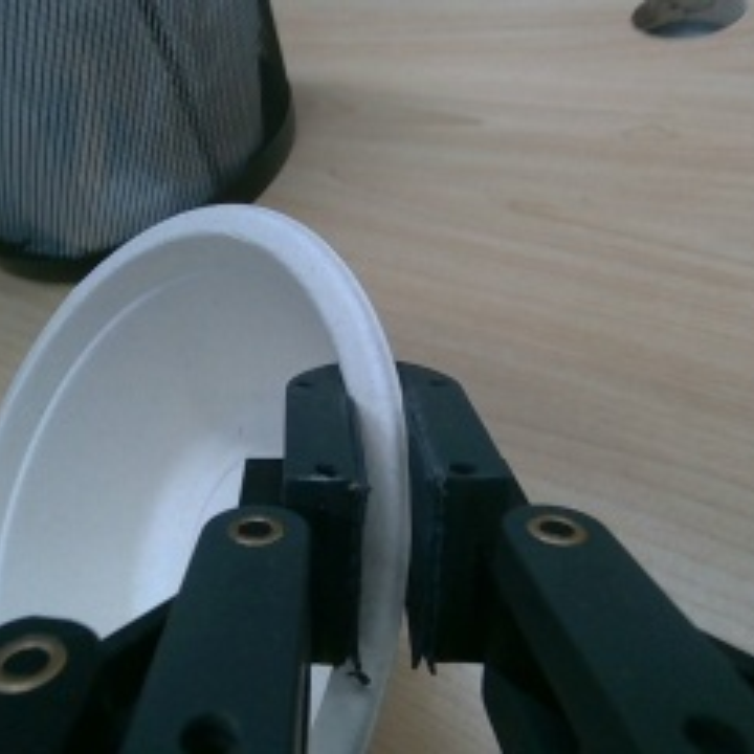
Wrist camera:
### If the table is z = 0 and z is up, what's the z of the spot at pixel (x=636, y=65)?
0.000 m

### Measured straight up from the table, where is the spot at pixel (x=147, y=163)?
0.048 m

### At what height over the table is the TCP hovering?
0.103 m

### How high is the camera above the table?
0.194 m

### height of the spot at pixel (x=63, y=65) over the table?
0.099 m

